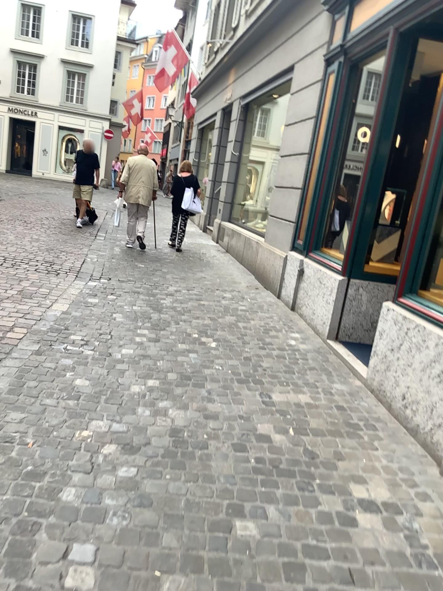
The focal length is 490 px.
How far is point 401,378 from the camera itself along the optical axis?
124 inches

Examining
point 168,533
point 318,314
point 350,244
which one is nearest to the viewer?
point 168,533

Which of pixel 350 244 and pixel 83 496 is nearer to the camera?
pixel 83 496

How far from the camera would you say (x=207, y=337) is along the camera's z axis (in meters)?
4.28

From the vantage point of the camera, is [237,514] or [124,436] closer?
[237,514]

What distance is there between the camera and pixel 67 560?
66.9 inches

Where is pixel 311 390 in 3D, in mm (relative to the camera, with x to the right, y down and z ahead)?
(640, 713, 3455)

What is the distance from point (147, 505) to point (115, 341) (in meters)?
1.96

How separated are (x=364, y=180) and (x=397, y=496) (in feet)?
9.29

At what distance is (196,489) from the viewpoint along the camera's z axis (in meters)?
2.19

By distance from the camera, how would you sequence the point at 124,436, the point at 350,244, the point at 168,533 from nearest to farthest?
1. the point at 168,533
2. the point at 124,436
3. the point at 350,244

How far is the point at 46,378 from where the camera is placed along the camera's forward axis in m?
3.03

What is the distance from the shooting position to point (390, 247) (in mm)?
4242

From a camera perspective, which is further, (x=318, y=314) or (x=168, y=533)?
(x=318, y=314)

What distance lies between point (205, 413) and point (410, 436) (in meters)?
1.24

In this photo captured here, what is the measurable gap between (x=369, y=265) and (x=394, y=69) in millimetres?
1621

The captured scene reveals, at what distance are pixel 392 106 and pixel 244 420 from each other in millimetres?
2817

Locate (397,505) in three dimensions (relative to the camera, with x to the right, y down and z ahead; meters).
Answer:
(0.82, 1.01, 2.28)

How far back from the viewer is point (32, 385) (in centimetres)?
291

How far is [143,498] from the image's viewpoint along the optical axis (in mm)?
2074

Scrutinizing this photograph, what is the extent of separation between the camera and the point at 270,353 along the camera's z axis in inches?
161

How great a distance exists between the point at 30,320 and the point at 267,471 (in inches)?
96.6

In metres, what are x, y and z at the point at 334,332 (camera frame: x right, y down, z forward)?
(1.05, 0.40, 4.52)
